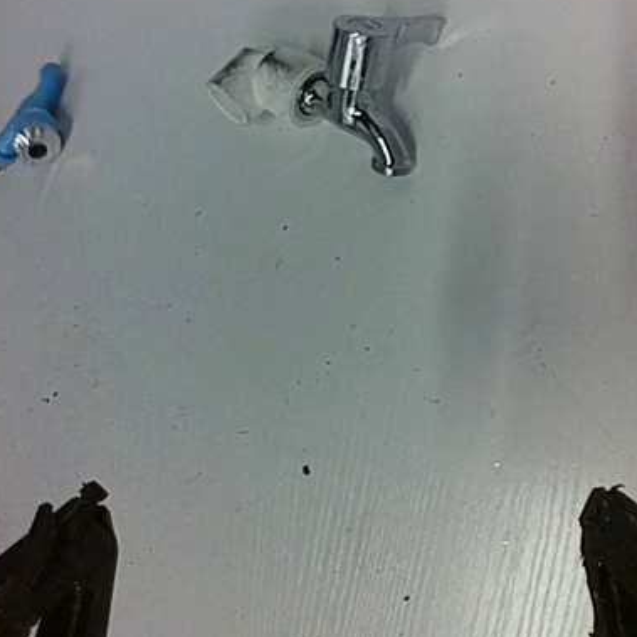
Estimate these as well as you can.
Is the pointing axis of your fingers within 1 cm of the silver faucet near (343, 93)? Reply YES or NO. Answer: NO.
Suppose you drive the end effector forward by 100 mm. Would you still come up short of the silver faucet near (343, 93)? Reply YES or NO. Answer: YES.
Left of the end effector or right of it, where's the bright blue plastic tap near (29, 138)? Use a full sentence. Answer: For alignment with the bright blue plastic tap near (29, 138), the direction of travel is left.
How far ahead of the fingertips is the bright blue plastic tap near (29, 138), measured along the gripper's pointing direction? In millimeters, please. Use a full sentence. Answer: The forward distance from the fingertips along the gripper's axis to the bright blue plastic tap near (29, 138) is 343 mm.
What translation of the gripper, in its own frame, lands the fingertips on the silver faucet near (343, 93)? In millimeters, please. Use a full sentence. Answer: The TCP reaches the silver faucet near (343, 93) after a tool-frame translation of 2 mm to the left, 32 mm up and 211 mm forward.
